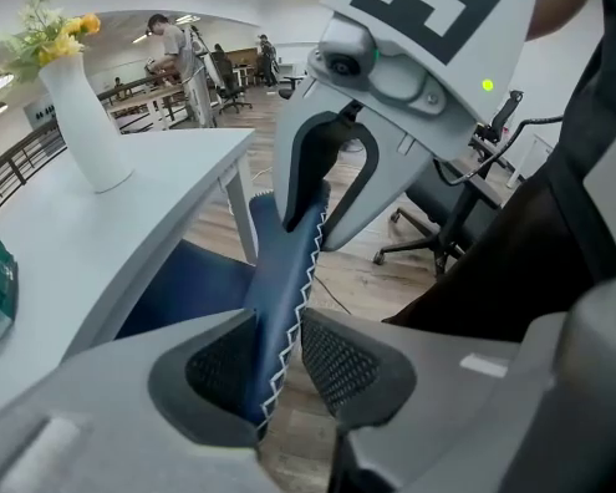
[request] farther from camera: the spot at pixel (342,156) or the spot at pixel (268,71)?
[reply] the spot at pixel (268,71)
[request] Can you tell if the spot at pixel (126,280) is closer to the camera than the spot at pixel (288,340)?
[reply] no
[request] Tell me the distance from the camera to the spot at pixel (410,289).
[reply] about 99.9 cm
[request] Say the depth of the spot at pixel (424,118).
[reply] about 7.9 cm
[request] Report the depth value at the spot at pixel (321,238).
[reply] about 13.2 cm
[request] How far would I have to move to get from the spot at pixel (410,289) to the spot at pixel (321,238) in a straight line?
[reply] about 105.7 cm
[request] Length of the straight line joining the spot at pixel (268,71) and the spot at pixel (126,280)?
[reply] about 567.6 cm
